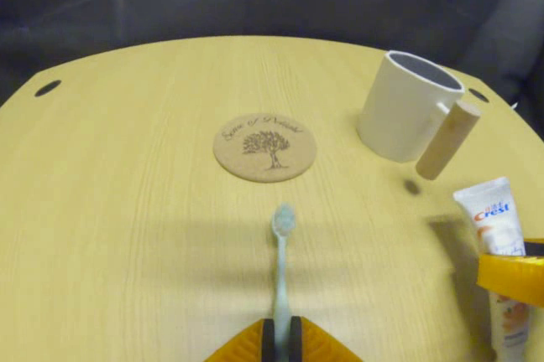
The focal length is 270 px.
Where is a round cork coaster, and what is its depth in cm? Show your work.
Location: (265, 143)
Opposite edges: (214, 147), (316, 147)
Size in pixels = 316 - 214 = 102 px
True size: about 9.4 cm
Depth = focal length * true size / size in pixels = 270 * 9.4 / 102 = 24.9 cm
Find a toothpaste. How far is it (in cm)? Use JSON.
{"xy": [485, 200], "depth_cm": 15.5}
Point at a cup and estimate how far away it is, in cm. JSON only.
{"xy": [414, 93], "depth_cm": 19.1}
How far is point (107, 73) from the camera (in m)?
0.324
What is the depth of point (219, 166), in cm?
22.1
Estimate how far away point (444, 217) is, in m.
0.219
